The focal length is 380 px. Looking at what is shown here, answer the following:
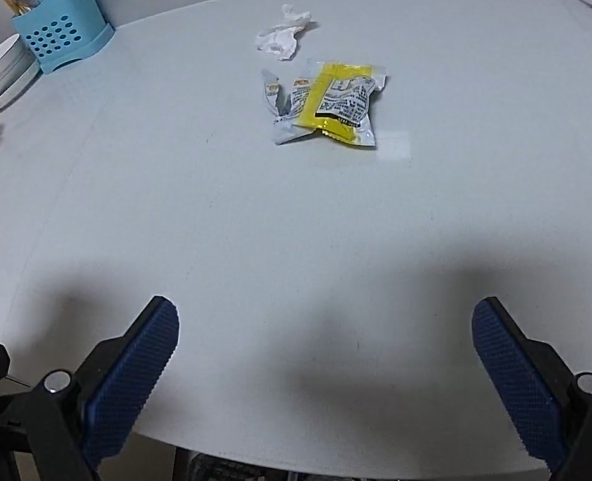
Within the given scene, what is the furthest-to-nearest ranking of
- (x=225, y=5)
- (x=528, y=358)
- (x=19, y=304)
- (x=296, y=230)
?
(x=225, y=5)
(x=19, y=304)
(x=296, y=230)
(x=528, y=358)

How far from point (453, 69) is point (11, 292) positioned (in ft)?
1.529

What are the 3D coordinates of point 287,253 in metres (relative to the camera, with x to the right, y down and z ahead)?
(-0.005, 0.009, 0.248)

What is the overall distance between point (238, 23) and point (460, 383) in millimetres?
458

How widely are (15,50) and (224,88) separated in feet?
1.583

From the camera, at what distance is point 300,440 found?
188mm

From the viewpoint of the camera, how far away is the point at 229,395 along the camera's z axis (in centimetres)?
21.0

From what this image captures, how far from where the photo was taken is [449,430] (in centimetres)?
17.2

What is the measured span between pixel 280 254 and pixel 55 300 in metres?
0.202

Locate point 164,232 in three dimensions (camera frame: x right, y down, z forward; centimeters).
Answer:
(-10.0, -0.4, 28.1)

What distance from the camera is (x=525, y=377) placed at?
0.076 meters

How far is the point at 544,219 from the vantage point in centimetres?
21.1

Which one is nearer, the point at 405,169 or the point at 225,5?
the point at 405,169

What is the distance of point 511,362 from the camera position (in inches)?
3.31

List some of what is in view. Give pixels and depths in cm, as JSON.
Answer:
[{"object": "blue utensil holder", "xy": [61, 36], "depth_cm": 48.0}, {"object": "white counter", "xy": [444, 229], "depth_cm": 22.8}, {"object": "crumpled white tissue", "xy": [285, 33], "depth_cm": 36.3}, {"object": "yellow-and-silver snack wrapper", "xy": [329, 103], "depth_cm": 27.2}]

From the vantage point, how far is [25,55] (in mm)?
514

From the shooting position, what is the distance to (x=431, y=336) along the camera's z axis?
199 mm

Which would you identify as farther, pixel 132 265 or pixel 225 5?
pixel 225 5
